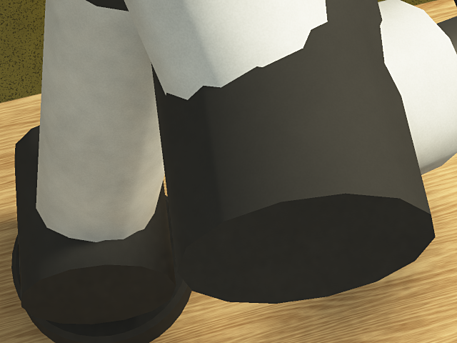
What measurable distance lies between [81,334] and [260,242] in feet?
1.266

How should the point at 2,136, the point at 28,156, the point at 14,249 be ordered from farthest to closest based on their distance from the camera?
the point at 2,136 → the point at 14,249 → the point at 28,156

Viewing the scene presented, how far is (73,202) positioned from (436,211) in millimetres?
333

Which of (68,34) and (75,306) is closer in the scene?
(68,34)

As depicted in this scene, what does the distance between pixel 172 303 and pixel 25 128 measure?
21.5cm

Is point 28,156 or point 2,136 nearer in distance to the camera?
point 28,156

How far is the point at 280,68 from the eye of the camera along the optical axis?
0.404m

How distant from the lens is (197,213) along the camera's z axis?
400 millimetres

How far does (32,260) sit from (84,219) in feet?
0.200

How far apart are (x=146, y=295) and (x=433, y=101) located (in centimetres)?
33.9

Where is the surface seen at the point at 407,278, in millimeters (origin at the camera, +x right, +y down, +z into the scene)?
(139, 83, 818)

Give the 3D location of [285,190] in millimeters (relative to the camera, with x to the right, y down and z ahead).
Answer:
(21, 7, 380)

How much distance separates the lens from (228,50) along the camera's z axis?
1.330 ft

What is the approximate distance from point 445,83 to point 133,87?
0.531 feet

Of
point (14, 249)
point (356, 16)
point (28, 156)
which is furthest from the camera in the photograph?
point (14, 249)

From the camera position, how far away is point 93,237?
67.2 centimetres

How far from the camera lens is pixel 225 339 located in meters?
0.797

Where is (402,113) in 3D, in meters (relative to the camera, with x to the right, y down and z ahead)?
(0.070, -0.023, 0.424)

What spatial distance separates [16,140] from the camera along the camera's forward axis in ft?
2.886

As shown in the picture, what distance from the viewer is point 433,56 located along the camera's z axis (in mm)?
443

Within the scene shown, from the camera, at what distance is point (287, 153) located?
387 millimetres

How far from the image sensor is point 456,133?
1.494ft

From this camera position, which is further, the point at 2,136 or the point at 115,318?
the point at 2,136
